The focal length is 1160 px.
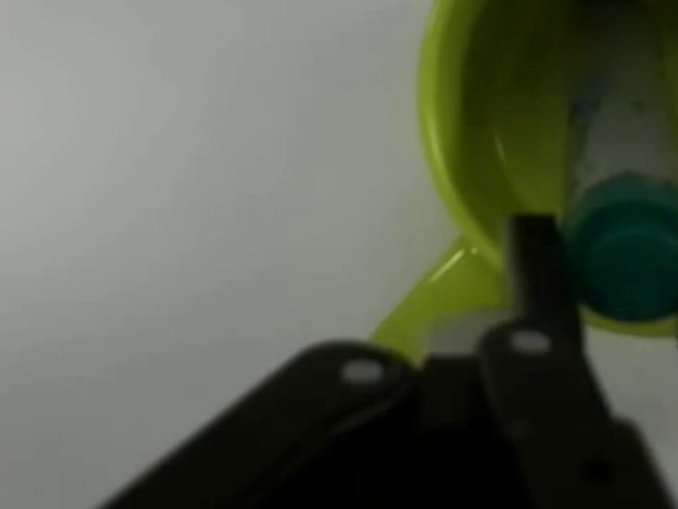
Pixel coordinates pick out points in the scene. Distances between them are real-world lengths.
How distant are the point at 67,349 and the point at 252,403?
215 mm

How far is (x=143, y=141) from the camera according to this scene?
0.31 metres

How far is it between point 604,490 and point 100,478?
0.813 ft

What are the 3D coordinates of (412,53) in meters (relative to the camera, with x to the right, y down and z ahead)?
(0.019, -0.052, 0.297)

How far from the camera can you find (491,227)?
20.8 cm

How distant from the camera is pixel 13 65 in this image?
319 mm

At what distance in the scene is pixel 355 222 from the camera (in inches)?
11.98

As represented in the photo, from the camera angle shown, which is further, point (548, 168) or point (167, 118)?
point (167, 118)

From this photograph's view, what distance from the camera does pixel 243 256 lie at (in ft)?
1.02

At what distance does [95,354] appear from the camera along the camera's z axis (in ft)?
1.06

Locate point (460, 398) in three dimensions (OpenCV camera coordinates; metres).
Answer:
(0.013, 0.015, 0.127)

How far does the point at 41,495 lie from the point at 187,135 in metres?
0.11

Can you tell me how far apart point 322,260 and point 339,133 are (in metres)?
0.03

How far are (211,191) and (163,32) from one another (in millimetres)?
44

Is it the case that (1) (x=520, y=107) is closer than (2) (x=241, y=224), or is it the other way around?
(1) (x=520, y=107)

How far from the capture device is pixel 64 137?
12.53 inches

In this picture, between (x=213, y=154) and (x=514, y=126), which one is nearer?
(x=514, y=126)

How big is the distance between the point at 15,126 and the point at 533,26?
15.2 centimetres

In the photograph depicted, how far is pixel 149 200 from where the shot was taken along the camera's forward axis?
1.034 feet

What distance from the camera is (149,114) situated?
31.3 centimetres

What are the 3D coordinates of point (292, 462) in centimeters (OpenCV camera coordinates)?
(-0.4, 1.9, 10.8)
